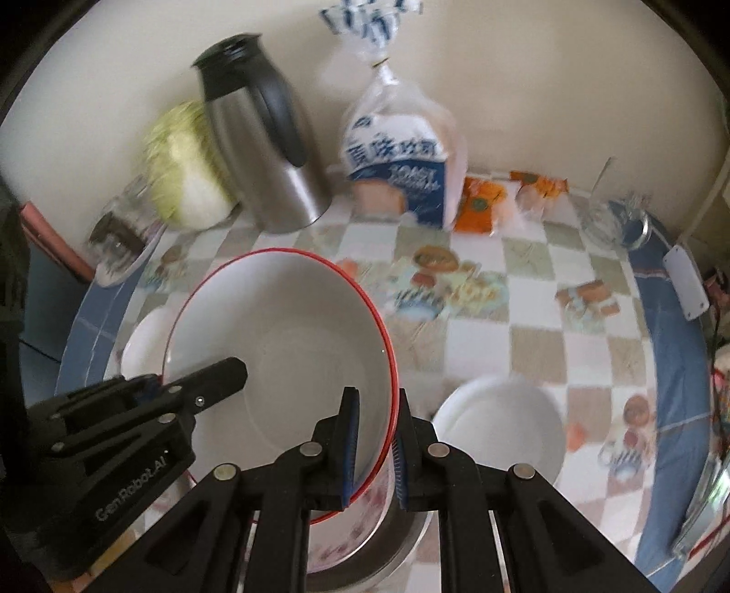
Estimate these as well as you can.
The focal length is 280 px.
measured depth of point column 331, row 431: 3.6 in
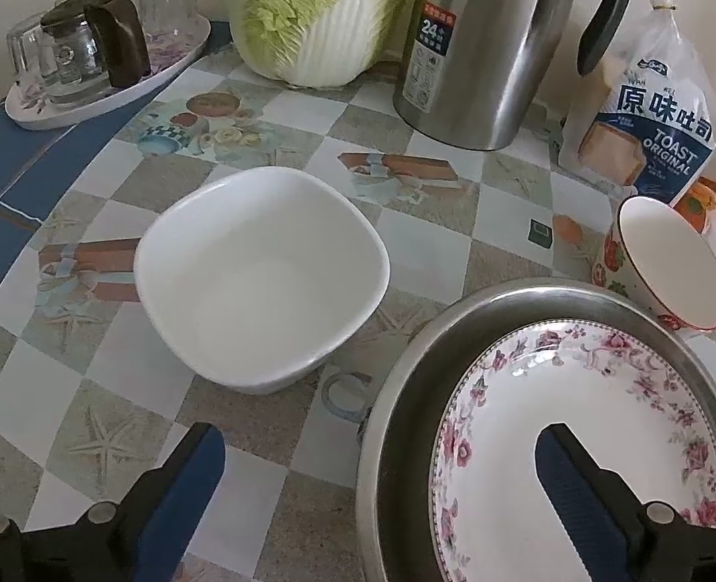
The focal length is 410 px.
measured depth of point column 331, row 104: 14.0 in
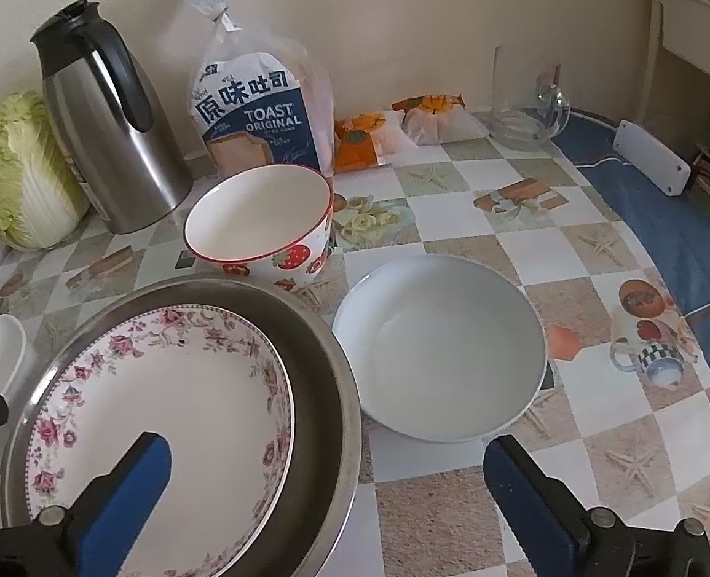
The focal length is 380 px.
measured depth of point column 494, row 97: 16.2 in
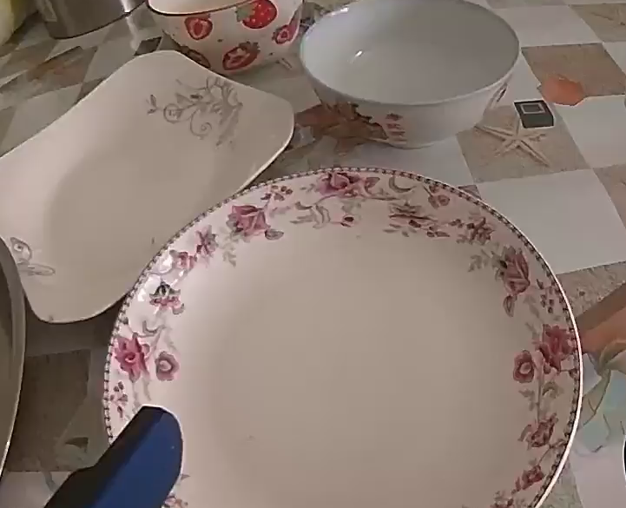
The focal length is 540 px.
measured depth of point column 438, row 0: 11.2 in
